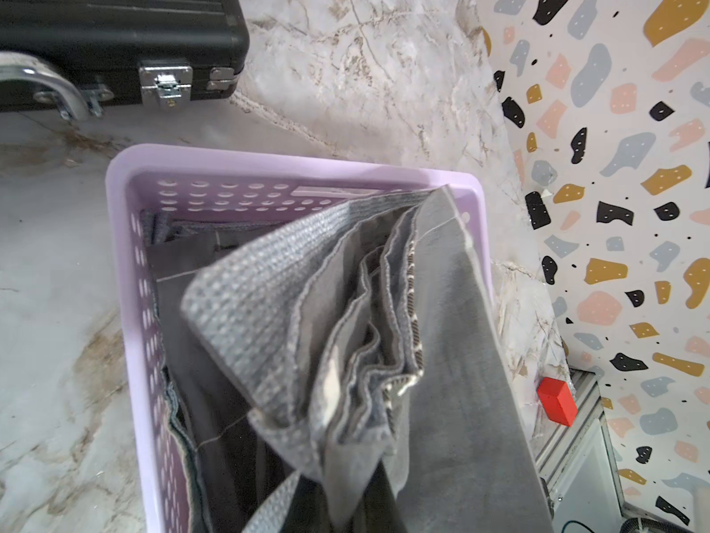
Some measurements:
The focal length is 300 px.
Operator: What's the z-distance of point (451, 165) from the camera, in centimeters? Tell me briefly.
Robot: Around 35.4 centimetres.
Operator: Depth check: which is nearer the camera, point (443, 136) or point (697, 371)? Tell me briefly.
Robot: That would be point (443, 136).
Operator: Check: point (643, 234) nearer than 68 centimetres to camera?
Robot: Yes.
Operator: Tell me the distance between point (443, 136) and point (541, 403). Give it in centimeters. Tell me briefly.
Robot: Approximately 37.9 centimetres.
Operator: I want to know how far point (265, 200) is from the camera. Give it in centimeters. Tell me briefly.
Robot: Approximately 18.6 centimetres.
